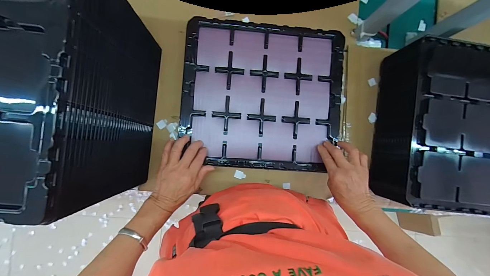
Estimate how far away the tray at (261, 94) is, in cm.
48.3
